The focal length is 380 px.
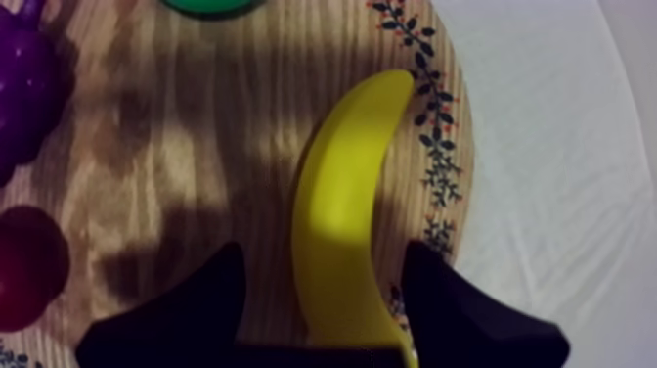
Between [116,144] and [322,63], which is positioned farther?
[322,63]

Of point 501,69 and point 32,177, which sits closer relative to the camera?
point 32,177

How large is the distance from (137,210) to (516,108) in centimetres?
21.0

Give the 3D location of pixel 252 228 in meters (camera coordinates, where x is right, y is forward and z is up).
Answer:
(-0.038, 0.162, -0.019)

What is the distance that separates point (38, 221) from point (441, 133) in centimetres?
19.1

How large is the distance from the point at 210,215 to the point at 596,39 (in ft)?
0.981

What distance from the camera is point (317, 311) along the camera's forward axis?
0.141 m

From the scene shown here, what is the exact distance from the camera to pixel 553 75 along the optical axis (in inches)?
8.55

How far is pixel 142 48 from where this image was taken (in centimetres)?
14.7

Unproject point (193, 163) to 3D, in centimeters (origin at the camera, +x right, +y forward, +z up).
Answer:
(-6.3, 15.5, 0.9)

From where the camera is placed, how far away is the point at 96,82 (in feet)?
0.463

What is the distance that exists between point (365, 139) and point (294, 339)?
0.318 feet

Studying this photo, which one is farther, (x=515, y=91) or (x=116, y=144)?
(x=515, y=91)

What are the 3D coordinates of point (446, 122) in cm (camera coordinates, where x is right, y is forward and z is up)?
(5.2, 17.8, 3.0)

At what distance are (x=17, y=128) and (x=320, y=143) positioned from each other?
121 millimetres

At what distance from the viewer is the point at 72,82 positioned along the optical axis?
138 millimetres

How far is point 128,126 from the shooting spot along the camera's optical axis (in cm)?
14.6

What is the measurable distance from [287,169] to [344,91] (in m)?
0.044

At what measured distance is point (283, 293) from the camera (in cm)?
16.6

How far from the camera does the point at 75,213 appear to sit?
0.459ft

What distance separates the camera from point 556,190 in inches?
8.67
